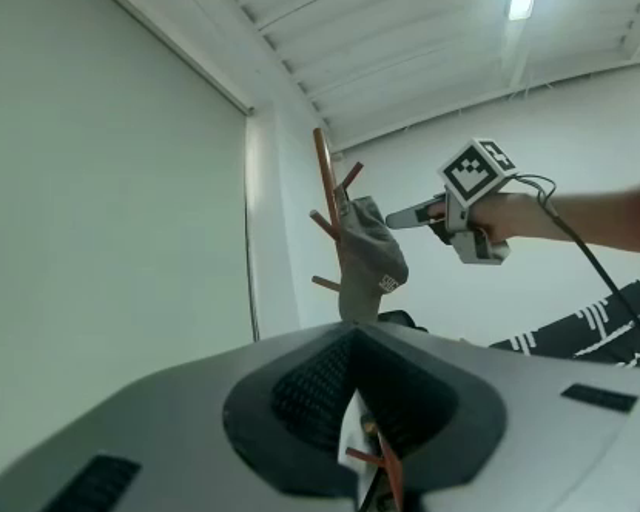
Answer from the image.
### Say how much deeper the point at column 384, row 127 sits than the point at column 333, row 232. Tell me briefly.
About 1.572 metres further away.

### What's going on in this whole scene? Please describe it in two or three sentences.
The view looks up past a gripper in the foreground toward a wooden stand with pegs, where a grey cap is hanging. From the right, a person's arm holds a handheld device topped with a marker cube and trailing a cable. Behind them are pale walls and a white ceiling with a light on.

### What is the distance between the point at column 244, row 105 and the cap at column 373, row 247, measured point to point? Tell me briefly.
Estimated: 1.577 metres.

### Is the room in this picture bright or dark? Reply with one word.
Bright

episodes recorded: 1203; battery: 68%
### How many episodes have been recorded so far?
So far, 1203 episodes have been recorded.

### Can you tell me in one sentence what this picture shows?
A hand holding a gripper device with black-and-white markers reaches toward a grey cap hanging on a wooden stand, seen from above another gripper's jaws.

